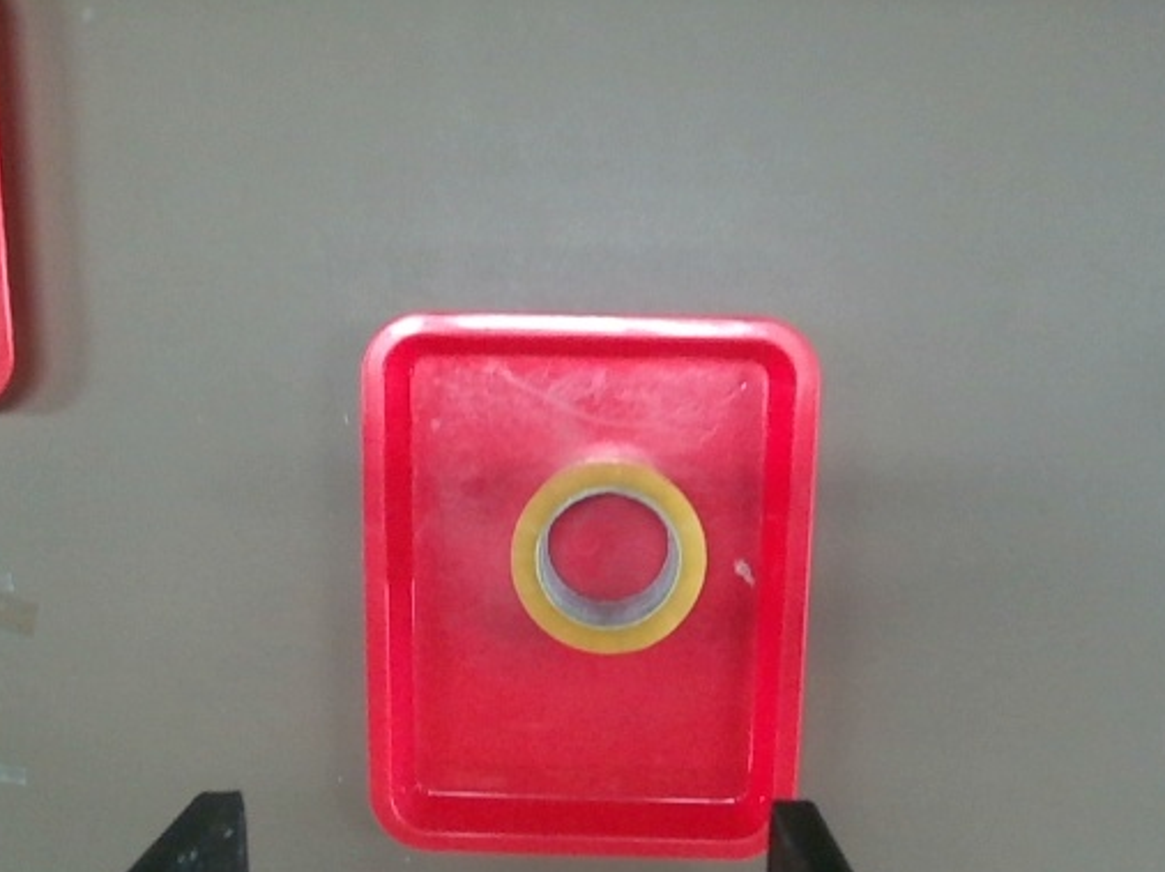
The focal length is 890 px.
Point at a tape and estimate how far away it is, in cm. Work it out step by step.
Location: (627, 624)
Opposite edges: (512, 556), (705, 556)
Size in pixels = 705 - 512 = 193 px
Real size ≈ 10.9 cm
Depth = focal length × real size / size in pixels = 890 × 10.9 / 193 = 50.3 cm
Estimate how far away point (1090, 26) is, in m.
0.500
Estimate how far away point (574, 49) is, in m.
0.512
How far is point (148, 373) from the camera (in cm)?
54.9
